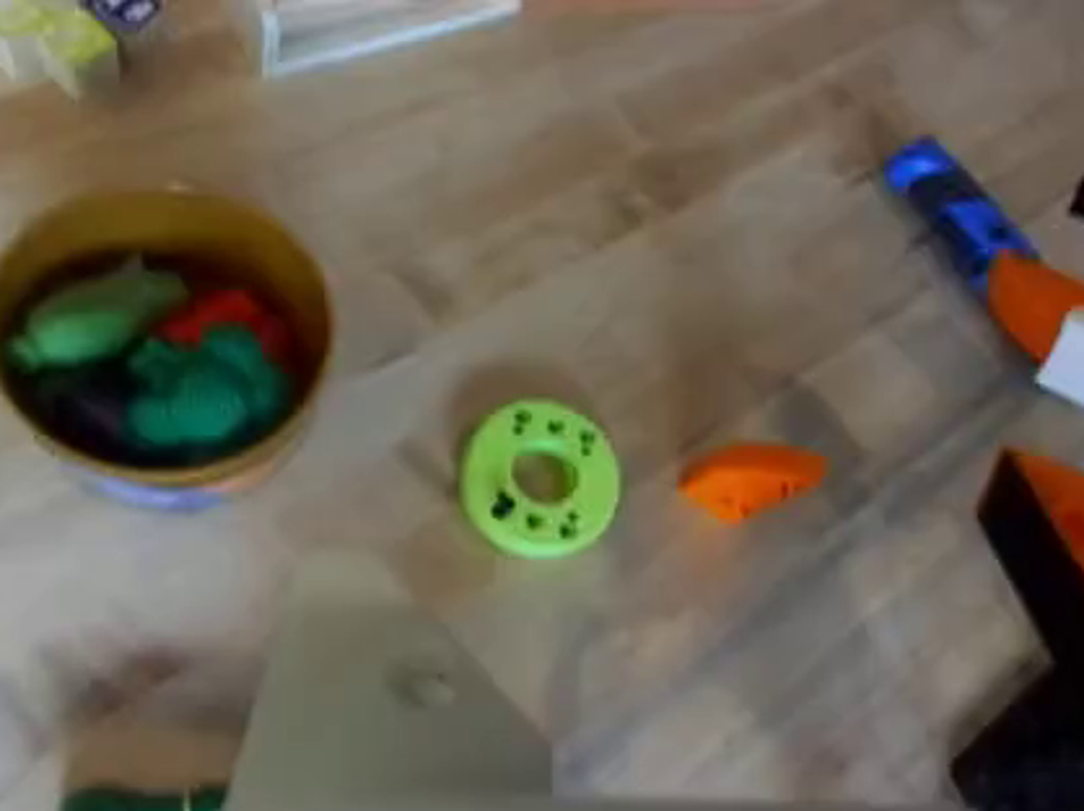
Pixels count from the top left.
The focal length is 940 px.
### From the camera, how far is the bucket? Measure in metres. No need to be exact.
Around 0.44 m.

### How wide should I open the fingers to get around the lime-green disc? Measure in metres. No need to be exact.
Around 0.09 m.

